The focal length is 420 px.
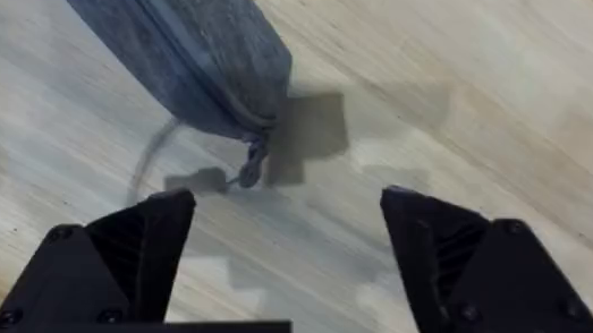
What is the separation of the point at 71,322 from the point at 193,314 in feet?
0.679

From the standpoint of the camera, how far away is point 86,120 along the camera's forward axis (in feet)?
0.880

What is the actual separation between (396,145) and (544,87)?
11.3 centimetres

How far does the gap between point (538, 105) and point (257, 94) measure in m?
0.211

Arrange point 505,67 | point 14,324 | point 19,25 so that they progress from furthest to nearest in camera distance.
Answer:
point 505,67, point 19,25, point 14,324

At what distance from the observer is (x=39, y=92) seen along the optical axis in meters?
0.262

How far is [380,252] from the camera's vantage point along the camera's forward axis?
308 millimetres

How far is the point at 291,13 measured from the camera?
270 millimetres

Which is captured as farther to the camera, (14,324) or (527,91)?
(527,91)

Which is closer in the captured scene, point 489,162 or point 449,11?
point 449,11

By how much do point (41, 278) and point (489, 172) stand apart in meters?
0.285

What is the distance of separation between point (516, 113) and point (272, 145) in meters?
0.175

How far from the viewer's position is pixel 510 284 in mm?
118

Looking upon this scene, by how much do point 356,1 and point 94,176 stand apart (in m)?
0.209

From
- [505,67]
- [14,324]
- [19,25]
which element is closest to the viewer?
[14,324]

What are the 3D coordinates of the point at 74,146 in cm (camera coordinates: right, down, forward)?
(-14.7, -1.3, 27.0)

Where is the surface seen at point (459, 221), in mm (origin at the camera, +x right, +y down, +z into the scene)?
(59, 20, 151)

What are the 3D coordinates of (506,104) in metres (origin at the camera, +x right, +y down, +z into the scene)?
(0.148, -0.044, 0.297)

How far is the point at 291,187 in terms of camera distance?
0.956 feet

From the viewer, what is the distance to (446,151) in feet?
0.980

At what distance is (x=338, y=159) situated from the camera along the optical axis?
0.956 feet

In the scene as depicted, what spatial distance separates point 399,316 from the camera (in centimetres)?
31.9

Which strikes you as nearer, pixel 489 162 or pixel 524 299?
pixel 524 299
